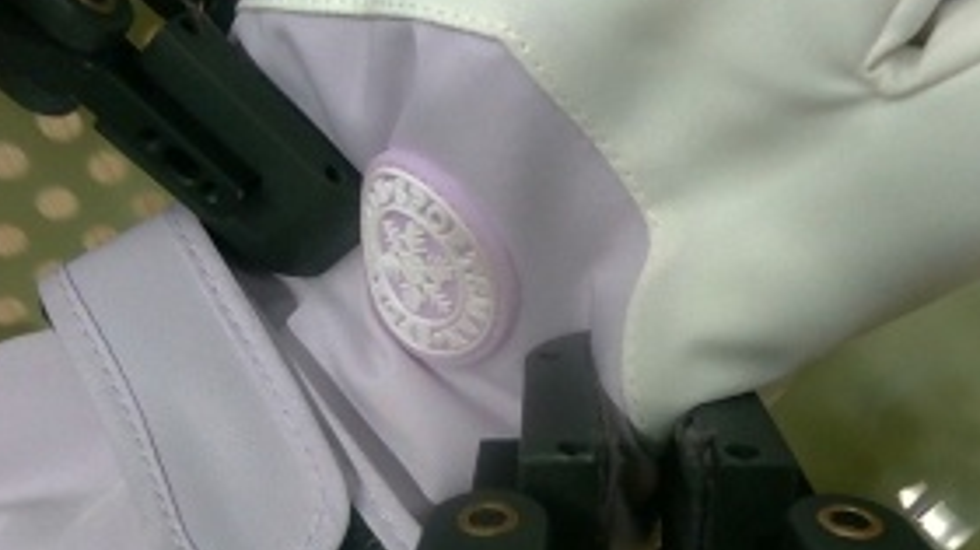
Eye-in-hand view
(1) Find the distance between the round badge seen at 432,264 and the camera. Roughly is fine.
Solution: I'd say 9 centimetres.
(2) In this picture, how far from the camera is the glove seen at 701,148? Roughly is fine.
Solution: It's 8 centimetres away.
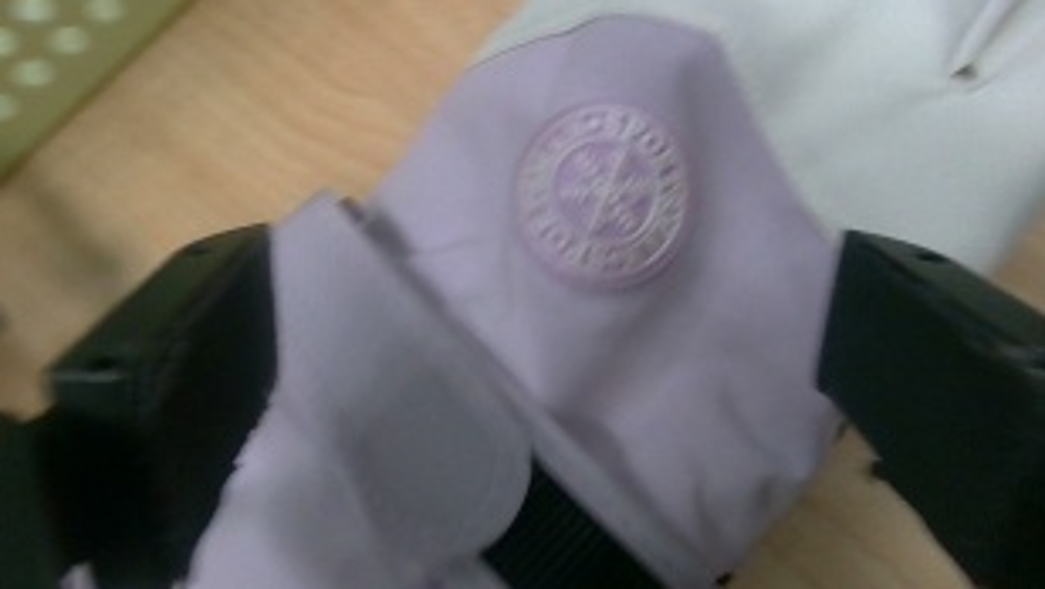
(3) Find the distance between the round lilac badge seen at 603,187 and the camera. Roughly is fine.
Solution: I'd say 11 centimetres.
(4) In this picture, how far from the camera is the glove seen at 803,59? Roughly is fine.
Solution: It's 12 centimetres away.
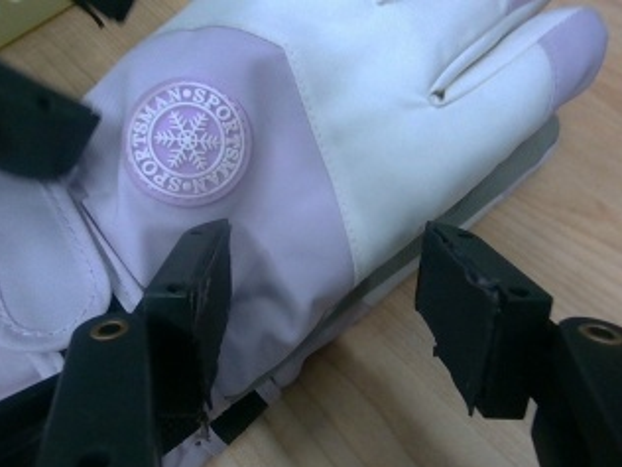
(5) Find the distance between the glove seen at 310,121 and the camera. Roughly is fine.
Solution: I'd say 9 centimetres.
(6) In this picture, how far from the camera is the round lilac badge seen at 189,142? Roughly is fine.
Solution: It's 8 centimetres away.
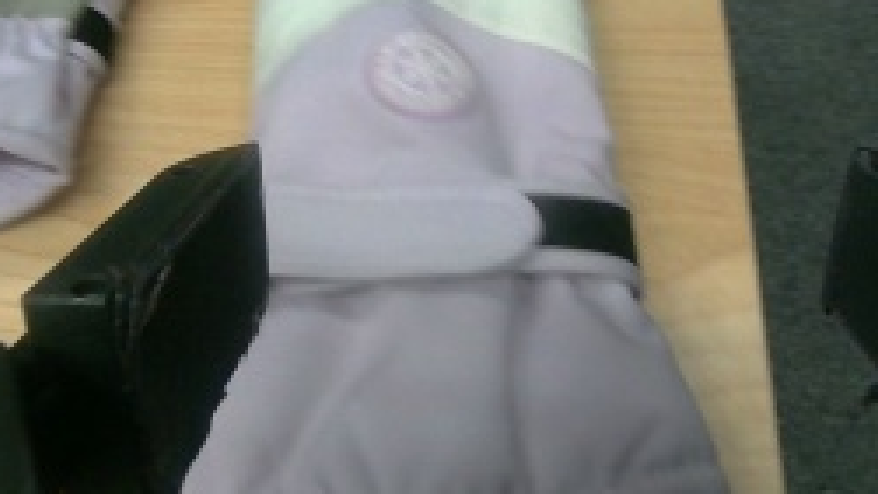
(7) Find the distance between the round badge seen at 425,78 and the camera. Roughly is fine.
Solution: I'd say 19 centimetres.
